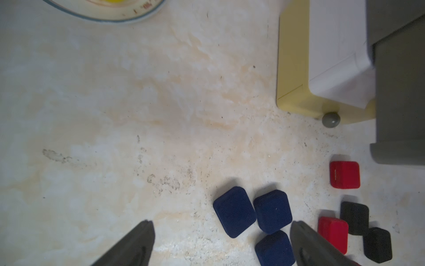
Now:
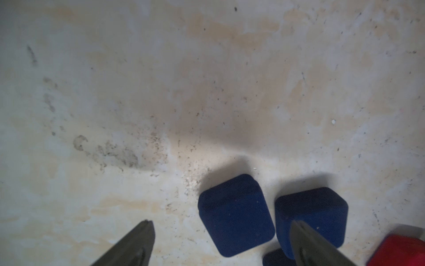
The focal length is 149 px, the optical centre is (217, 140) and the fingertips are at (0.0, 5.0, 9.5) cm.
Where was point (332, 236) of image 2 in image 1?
[285, 214]
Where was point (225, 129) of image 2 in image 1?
[222, 164]
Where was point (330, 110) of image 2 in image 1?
[266, 151]
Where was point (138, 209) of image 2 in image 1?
[177, 218]
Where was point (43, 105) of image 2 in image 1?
[136, 160]
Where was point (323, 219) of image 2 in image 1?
[278, 203]
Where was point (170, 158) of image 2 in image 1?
[197, 182]
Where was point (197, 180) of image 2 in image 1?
[210, 194]
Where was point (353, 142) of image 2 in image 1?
[280, 164]
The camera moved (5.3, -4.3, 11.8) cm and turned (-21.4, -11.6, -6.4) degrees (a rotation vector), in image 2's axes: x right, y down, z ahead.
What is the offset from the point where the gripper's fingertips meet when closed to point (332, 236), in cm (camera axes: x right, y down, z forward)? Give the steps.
Match in image 1: (285, 214)
Lens distortion: small
With the camera's turn undone = (285, 214) rotated by (21.4, 11.6, 6.4) degrees = (309, 166)
Parallax in y = 166 - 236 = -70 px
Pixels from centre = 166 - 140 = 26 px
Depth = (focal length * move down - pixels from centre * move ahead) / parallax = (149 * (-4.3) - 26 * 11.8) / (-70) = (-640.7 - 306.8) / (-70) = -947.5 / (-70) = 13.5 cm
Right of the camera: about 10.5 cm
Down from the camera: about 8.1 cm
From the fingertips = (right, down, depth) - fingertips = (10.5, 8.1, 13.5) - (0.0, 5.0, 9.5) = (10.5, 3.1, 4.0) cm
Would the fingertips close on that exact spot? no
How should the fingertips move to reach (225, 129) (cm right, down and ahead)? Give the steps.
Match in image 1: (222, 164)
Lens distortion: small
With the camera's turn undone = (222, 164) rotated by (21.4, 11.6, 6.4) degrees = (254, 110)
Parallax in x = 254 - 225 = 29 px
Pixels from centre = 254 - 217 = 37 px
Depth = (focal length * move right - pixels from centre * move ahead) / parallax = (149 * 5.3 - 37 * 11.8) / 29 = (789.7 - 436.6) / 29 = 353.1 / 29 = 12.2 cm
Right of the camera = (x - centre x) * depth / focal length = (225 - 217) * 12.2 / 149 = 0.7 cm
Down from the camera = (y - centre y) * depth / focal length = (129 - 140) * 12.2 / 149 = -0.9 cm
From the fingertips = (right, down, depth) - fingertips = (0.7, -0.9, 12.2) - (0.0, 5.0, 9.5) = (0.7, -5.9, 2.7) cm
Would the fingertips close on that exact spot? no
